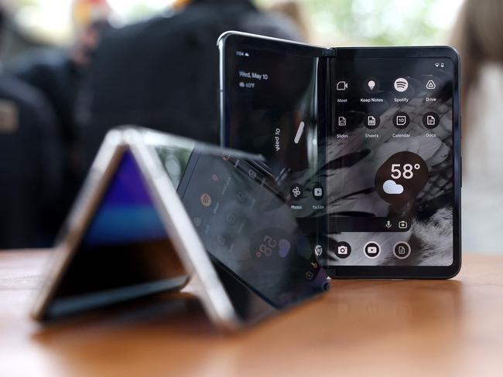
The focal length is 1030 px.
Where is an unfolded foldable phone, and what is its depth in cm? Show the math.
Location: (180, 233)
Opposite edges: (64, 226), (315, 240)
Size in pixels = sqrt((315 - 64)**2 + (240 - 226)**2) = 251 px
Actual size ~ 11.0 cm
Depth = focal length * actual size / size in pixels = 1030 * 11.0 / 251 = 45.1 cm
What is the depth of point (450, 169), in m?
0.546
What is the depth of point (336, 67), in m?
0.554
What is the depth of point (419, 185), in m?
0.547
